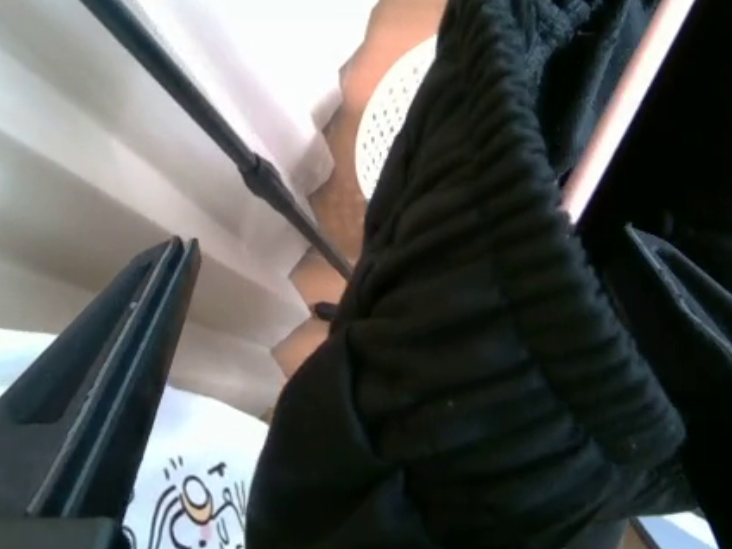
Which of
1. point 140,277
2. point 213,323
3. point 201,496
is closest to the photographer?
point 140,277

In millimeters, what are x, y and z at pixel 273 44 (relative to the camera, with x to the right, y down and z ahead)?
(-173, -432, 1060)

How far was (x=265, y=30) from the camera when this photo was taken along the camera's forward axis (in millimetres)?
1010

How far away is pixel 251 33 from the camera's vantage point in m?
0.967

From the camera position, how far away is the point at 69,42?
0.606 metres

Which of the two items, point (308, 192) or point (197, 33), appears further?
point (308, 192)

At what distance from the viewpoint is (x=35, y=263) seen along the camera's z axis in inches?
26.56

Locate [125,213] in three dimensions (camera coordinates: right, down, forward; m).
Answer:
(-0.311, -0.079, 0.728)

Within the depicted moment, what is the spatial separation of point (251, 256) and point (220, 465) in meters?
0.528

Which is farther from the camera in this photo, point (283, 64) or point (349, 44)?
point (349, 44)

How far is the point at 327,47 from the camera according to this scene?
1314mm

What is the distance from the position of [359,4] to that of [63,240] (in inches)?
42.39

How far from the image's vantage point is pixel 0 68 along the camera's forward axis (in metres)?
0.537

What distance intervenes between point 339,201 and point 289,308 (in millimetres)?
345

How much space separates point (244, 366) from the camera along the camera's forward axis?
1.152m

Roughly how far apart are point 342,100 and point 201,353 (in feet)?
2.677

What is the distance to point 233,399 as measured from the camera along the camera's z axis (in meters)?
1.048

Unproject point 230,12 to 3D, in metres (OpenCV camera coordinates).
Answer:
(-0.214, -0.414, 0.893)

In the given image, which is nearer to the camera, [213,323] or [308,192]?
[213,323]

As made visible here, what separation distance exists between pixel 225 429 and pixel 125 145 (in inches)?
15.46

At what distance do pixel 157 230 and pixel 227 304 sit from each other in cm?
27.8

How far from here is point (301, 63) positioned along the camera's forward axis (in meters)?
1.189

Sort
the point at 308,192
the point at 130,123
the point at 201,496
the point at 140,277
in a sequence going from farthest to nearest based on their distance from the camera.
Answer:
the point at 308,192 > the point at 130,123 > the point at 201,496 > the point at 140,277
